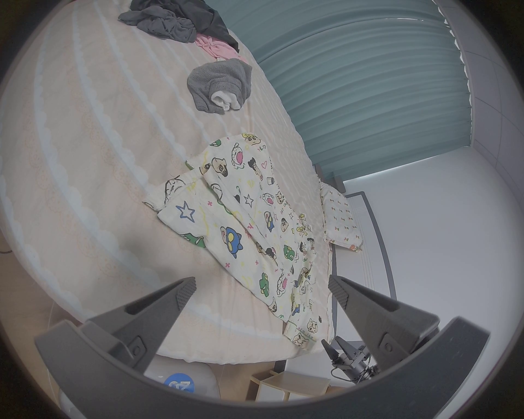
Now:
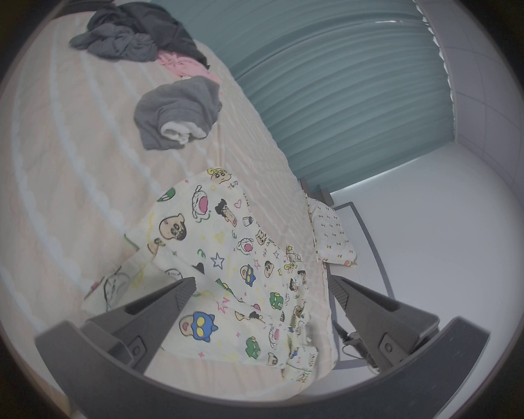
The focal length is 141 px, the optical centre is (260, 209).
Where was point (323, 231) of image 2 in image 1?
[333, 214]
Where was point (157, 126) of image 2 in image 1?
[208, 93]
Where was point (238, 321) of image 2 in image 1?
[257, 251]
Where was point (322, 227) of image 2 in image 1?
[332, 211]
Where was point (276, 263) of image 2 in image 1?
[290, 222]
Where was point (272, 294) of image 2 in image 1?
[285, 246]
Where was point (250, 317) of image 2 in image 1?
[267, 253]
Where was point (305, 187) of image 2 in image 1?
[319, 172]
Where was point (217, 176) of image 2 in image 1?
[249, 139]
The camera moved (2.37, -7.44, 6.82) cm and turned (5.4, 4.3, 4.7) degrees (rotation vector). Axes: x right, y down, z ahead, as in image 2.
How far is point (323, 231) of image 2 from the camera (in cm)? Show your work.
Match in image 1: (333, 214)
Lens distortion: small
Corrected for the turn = (333, 214) rotated by (-5.4, -4.3, -4.7) degrees = (321, 222)
Shift in y = 222 − 231 = -9 px, too small to triangulate
Depth ≈ 105.2 cm
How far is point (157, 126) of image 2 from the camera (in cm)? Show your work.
Match in image 1: (208, 93)
Lens distortion: too large to triangulate
Depth ≈ 17.9 cm
